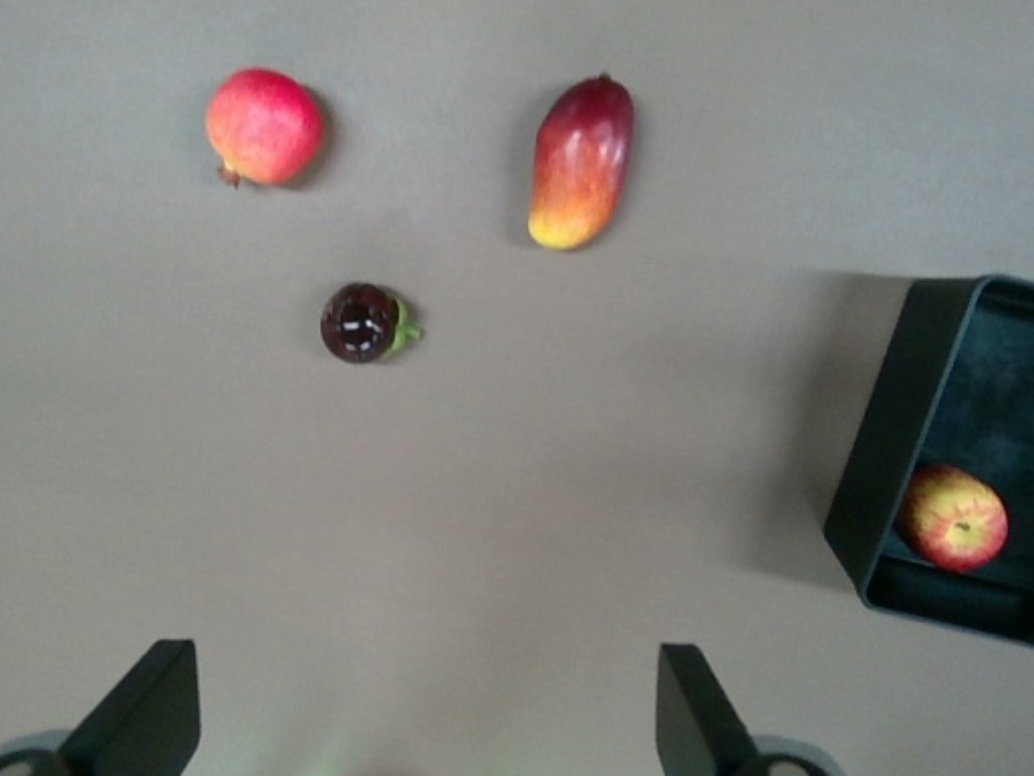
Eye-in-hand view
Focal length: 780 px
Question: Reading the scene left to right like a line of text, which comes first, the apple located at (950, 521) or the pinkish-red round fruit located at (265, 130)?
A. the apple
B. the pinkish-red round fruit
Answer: B

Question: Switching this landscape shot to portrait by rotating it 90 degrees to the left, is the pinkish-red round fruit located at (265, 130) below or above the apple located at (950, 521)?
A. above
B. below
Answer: B

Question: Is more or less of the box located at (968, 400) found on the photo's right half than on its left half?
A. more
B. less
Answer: A

